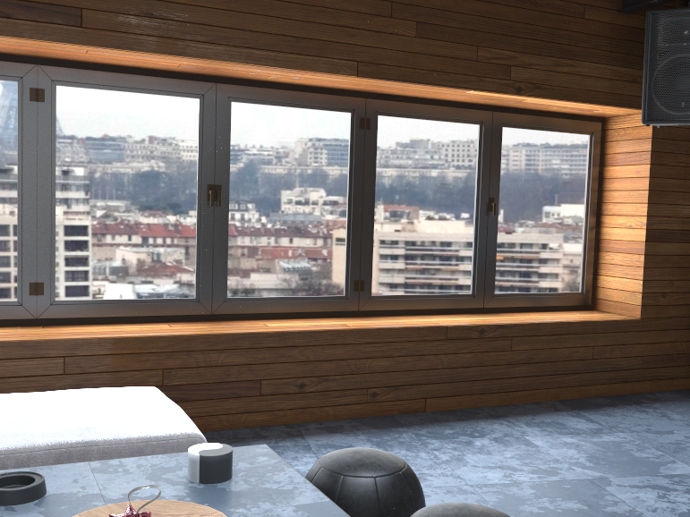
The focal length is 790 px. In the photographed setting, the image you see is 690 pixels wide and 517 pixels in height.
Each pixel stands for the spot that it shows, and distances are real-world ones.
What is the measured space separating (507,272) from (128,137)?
8.91 ft

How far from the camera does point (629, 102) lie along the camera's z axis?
531 cm

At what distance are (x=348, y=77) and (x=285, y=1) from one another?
53 centimetres

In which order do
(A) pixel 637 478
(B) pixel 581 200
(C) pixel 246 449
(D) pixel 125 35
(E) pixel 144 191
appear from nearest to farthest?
(C) pixel 246 449 → (A) pixel 637 478 → (D) pixel 125 35 → (E) pixel 144 191 → (B) pixel 581 200

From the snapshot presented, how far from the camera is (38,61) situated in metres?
4.21

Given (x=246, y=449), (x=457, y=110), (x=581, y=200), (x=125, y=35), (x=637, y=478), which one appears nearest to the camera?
(x=246, y=449)

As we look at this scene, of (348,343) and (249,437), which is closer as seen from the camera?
(249,437)

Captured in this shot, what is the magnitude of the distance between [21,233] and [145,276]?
2.27ft

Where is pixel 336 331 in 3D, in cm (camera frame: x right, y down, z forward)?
(-5, 42, 452)

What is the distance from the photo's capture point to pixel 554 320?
17.1 ft

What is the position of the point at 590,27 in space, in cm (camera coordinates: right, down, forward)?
(158, -149, 512)

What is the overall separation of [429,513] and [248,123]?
3.18m

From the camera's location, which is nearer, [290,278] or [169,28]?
[169,28]

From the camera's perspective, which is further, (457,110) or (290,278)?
(457,110)

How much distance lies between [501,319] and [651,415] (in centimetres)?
109

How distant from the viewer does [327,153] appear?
194 inches

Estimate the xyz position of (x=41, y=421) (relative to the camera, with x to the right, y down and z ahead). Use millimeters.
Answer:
(-1029, 554, 2696)

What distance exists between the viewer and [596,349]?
17.5 ft

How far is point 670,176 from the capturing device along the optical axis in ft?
18.1

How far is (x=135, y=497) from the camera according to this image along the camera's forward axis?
210 cm

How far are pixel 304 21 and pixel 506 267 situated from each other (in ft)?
7.47

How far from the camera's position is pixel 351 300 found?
5052 millimetres

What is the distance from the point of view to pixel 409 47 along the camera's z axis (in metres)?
4.59
